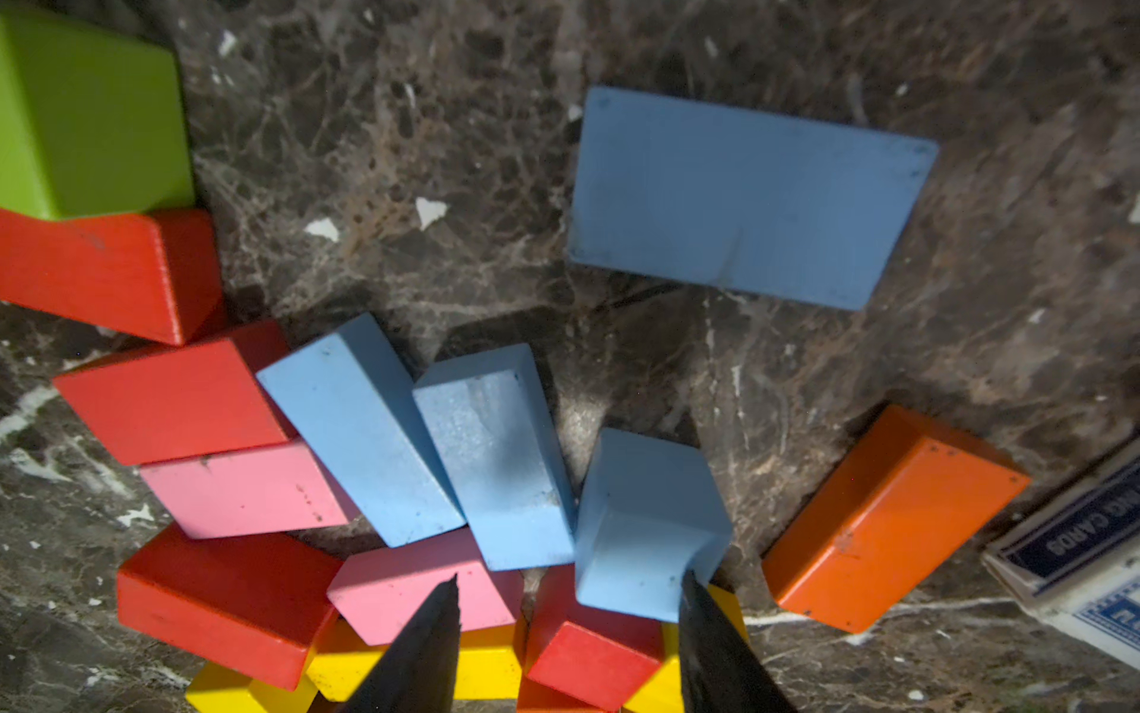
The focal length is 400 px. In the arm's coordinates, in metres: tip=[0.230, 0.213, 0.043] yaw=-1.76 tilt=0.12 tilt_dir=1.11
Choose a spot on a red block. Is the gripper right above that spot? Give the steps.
Red block: pixel (592, 647)
Where the gripper would land: (571, 556)
Offset right in the image ≈ 0.007 m
Offset up in the image ≈ -0.024 m
Image right, in the arm's axes = (cos(yaw), sin(yaw)) = (cos(-1.76), sin(-1.76)) = (-0.188, -0.982)
Image up, in the arm's axes = (-sin(yaw), cos(yaw)) = (0.982, -0.188)
Move = offset right × image right + offset up × image up = 0.007 × (-0.188, -0.982) + (-0.024) × (0.982, -0.188) = (-0.025, -0.002) m
Goal = tip + move = (0.230, 0.213) + (-0.025, -0.002) = (0.205, 0.211) m
Length of the move = √((-0.025)² + (-0.002)²) = 0.025 m
Lined up (within 0.02 m)? 0.025 ≥ 0.02, so no
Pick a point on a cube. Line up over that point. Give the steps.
Cube: pixel (647, 525)
Where the gripper would land: (571, 556)
Offset right in the image ≈ 0.018 m
Offset up in the image ≈ 0.020 m
Image right, in the arm's axes = (cos(yaw), sin(yaw)) = (cos(-1.76), sin(-1.76)) = (-0.188, -0.982)
Image up, in the arm's axes = (-sin(yaw), cos(yaw)) = (0.982, -0.188)
Move = offset right × image right + offset up × image up = 0.018 × (-0.188, -0.982) + 0.020 × (0.982, -0.188) = (0.016, -0.021) m
Goal = tip + move = (0.230, 0.213) + (0.016, -0.021) = (0.246, 0.192) m
Length of the move = √(0.016² + (-0.021)²) = 0.026 m
Lined up before moving (within 0.02 m)? 0.026 ≥ 0.02, so no
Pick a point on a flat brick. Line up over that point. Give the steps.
Flat brick: pixel (746, 196)
Where the gripper would land: (571, 556)
Offset right in the image ≈ 0.030 m
Offset up in the image ≈ 0.081 m
Image right, in the arm's axes = (cos(yaw), sin(yaw)) = (cos(-1.76), sin(-1.76)) = (-0.188, -0.982)
Image up, in the arm's axes = (-sin(yaw), cos(yaw)) = (0.982, -0.188)
Move = offset right × image right + offset up × image up = 0.030 × (-0.188, -0.982) + 0.081 × (0.982, -0.188) = (0.074, -0.045) m
Goal = tip + move = (0.230, 0.213) + (0.074, -0.045) = (0.304, 0.168) m
Length of the move = √(0.074² + (-0.045)²) = 0.087 m
Lined up before moving (within 0.02 m)? 0.087 ≥ 0.02, so no
